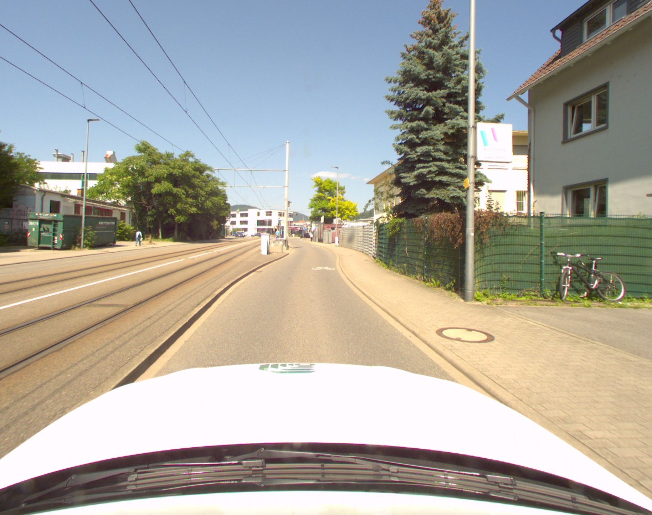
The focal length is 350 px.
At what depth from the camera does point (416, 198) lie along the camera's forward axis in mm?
15839

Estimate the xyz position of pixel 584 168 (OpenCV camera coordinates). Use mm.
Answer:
(8591, -3033, 12739)

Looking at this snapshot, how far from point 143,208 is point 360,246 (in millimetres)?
34164

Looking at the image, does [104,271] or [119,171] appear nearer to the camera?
[104,271]

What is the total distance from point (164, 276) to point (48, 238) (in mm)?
17193

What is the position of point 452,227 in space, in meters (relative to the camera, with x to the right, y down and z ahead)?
(2.98, -0.75, 8.78)

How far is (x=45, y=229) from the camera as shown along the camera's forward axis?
20.7 m

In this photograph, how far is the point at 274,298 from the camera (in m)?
7.96

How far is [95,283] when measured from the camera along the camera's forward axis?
8.12 meters

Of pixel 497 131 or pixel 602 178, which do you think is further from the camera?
pixel 602 178

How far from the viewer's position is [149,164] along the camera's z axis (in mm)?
41414

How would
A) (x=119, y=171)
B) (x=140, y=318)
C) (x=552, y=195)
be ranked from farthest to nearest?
1. (x=119, y=171)
2. (x=552, y=195)
3. (x=140, y=318)

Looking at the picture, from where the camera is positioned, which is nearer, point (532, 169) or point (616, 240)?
point (616, 240)

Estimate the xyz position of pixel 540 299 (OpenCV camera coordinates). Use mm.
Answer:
(4373, 830, 7914)

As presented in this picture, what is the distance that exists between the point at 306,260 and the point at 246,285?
968cm

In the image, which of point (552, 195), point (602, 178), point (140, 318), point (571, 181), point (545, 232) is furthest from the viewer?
point (552, 195)

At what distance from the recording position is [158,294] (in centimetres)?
750

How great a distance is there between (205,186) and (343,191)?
37.3 meters

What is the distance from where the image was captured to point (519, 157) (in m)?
21.9

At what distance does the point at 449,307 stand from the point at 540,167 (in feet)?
35.0

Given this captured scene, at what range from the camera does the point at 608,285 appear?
8160 millimetres

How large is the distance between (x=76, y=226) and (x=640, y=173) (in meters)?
28.7

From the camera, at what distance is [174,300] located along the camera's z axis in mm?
6640
